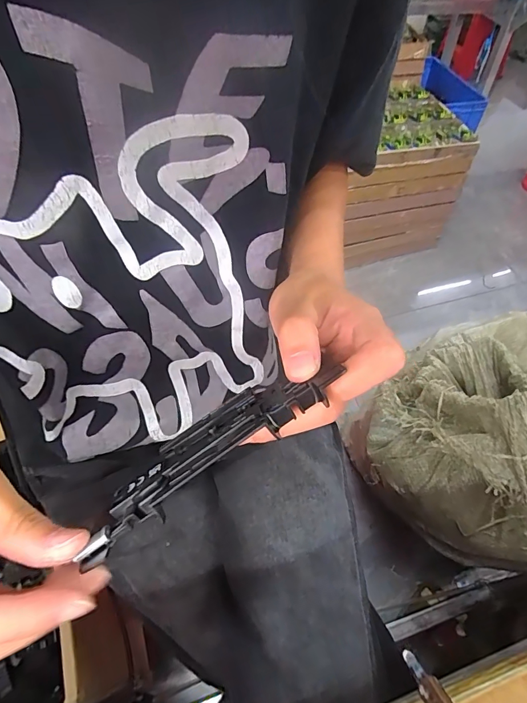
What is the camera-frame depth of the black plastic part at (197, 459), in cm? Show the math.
Edges: (73, 563), (346, 369)
Actual span parallel to the image plane: about 13.9 cm
Apparent span = sqrt((346 - 73)^2 + (563 - 369)^2) = 335 px
Focal length: about 400 px
Depth = focal length * actual span / apparent span = 400 * 13.9 / 335 = 16.6 cm
